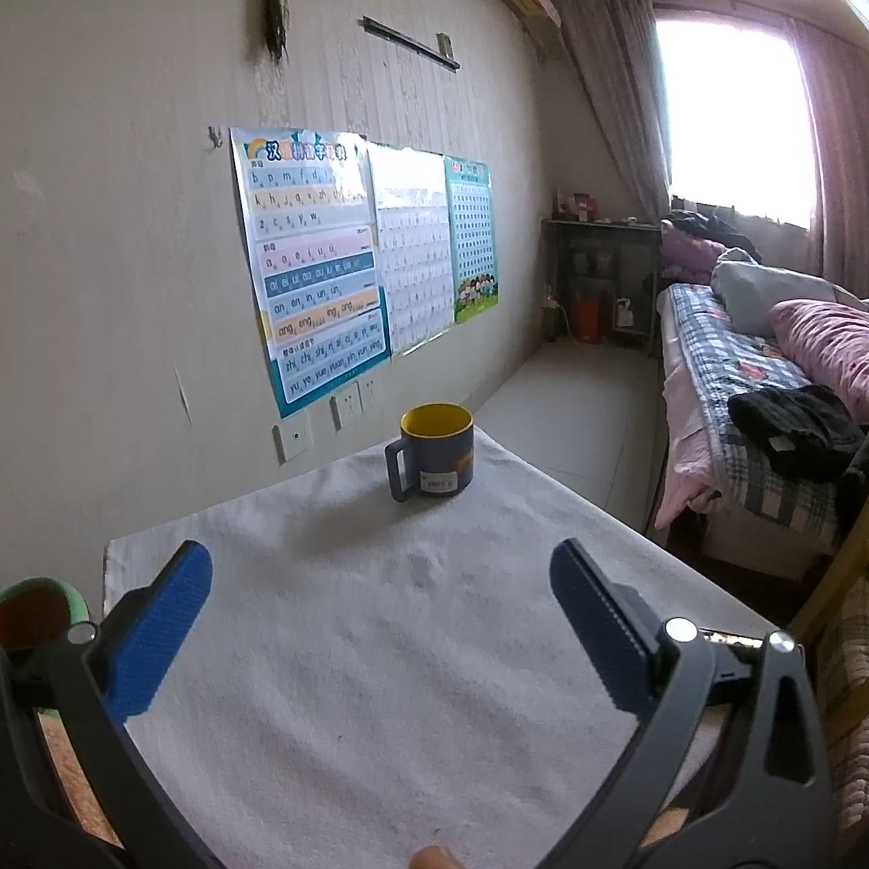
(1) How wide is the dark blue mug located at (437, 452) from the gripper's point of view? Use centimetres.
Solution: Approximately 10.1 centimetres.
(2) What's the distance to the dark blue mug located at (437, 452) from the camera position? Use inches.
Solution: Approximately 17.6 inches.
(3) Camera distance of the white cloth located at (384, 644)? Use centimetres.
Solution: Approximately 31.0 centimetres.
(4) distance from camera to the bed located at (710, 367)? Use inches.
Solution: Approximately 24.3 inches.
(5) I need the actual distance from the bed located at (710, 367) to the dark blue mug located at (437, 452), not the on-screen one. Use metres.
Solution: Approximately 0.616 metres.
